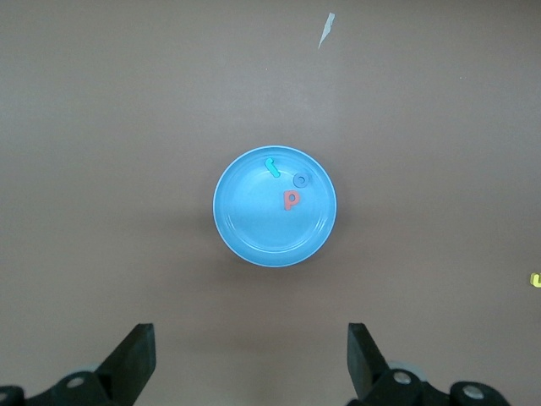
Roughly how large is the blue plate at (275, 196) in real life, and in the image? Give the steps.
Physical size ~ 19.7 cm
Edge pixels: (213, 206), (336, 206)
Apparent size = 336 - 213 = 123 px
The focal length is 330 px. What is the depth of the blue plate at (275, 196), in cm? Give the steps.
Depth = focal length * physical size / apparent size = 330 * 19.7 / 123 = 52.9 cm
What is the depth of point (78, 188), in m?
0.542
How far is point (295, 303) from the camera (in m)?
0.579
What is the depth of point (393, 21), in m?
0.503
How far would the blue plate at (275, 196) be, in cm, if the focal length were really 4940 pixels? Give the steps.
Depth = focal length * physical size / apparent size = 4940 * 19.7 / 123 = 791.2 cm
